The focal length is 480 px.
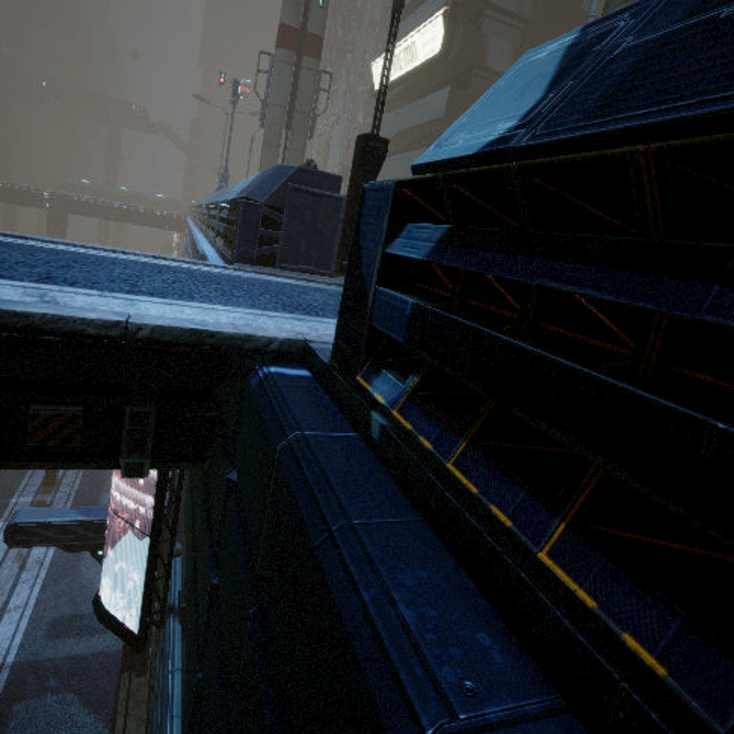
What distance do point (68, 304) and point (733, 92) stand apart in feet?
12.8

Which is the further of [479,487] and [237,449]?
[237,449]

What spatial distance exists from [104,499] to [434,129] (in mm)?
25776

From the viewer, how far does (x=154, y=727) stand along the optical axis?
914 cm

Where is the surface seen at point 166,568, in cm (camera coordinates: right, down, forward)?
(-360, 355, 901)

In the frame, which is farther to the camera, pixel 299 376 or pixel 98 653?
pixel 98 653

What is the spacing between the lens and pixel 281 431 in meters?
2.57

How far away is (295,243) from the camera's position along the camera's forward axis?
9207mm

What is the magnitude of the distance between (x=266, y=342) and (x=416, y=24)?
3131 cm

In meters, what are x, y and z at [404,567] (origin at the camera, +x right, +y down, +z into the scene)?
(0.12, 0.63, 1.63)

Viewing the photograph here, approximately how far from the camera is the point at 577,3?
82.0 ft

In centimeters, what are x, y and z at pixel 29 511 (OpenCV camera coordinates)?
(-838, 349, 1226)

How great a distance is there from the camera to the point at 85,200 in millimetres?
49066

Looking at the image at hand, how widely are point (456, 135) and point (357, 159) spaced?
331 inches

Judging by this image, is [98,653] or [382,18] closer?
[98,653]

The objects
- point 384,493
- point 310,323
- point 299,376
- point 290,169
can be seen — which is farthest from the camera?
point 290,169

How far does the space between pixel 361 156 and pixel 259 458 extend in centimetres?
853

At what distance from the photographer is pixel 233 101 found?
90.5 feet

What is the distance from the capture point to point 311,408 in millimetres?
2842

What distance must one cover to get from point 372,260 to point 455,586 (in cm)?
166

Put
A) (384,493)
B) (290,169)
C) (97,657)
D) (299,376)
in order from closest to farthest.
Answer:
(384,493) → (299,376) → (290,169) → (97,657)

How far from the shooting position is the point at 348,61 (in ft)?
163

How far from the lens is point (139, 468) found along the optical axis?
15.2ft
